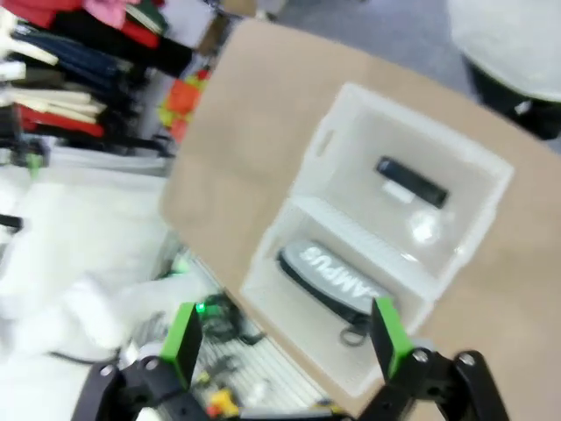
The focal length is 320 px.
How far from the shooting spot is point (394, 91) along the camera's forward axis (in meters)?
0.499

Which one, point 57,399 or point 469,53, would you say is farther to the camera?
point 57,399

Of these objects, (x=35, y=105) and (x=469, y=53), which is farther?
(x=35, y=105)

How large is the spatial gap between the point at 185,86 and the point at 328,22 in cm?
90.6

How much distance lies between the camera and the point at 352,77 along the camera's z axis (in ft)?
1.783

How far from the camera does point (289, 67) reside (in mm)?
625

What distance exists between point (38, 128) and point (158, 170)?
981 mm

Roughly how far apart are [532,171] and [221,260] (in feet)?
2.152

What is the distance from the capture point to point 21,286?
1.421m

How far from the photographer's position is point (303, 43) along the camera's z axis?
0.605 metres

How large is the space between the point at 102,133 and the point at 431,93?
1760mm

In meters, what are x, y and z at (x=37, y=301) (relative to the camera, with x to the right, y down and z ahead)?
(-1.556, 0.546, 1.538)

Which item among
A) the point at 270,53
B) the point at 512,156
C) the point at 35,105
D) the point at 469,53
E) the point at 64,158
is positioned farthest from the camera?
the point at 64,158

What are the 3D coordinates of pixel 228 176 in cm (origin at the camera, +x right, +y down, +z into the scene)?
(-12.4, -8.8, 72.1)

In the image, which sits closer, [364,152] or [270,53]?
[364,152]

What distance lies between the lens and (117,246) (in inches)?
74.30

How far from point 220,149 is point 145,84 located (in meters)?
2.552

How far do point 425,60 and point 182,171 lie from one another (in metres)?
1.166

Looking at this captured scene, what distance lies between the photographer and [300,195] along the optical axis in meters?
0.539

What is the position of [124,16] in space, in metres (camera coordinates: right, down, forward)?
(-0.748, -0.945, 1.169)

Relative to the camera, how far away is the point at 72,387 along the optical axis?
1.819 metres

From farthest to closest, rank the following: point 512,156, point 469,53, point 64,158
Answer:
point 64,158
point 469,53
point 512,156

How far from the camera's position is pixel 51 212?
1416 millimetres
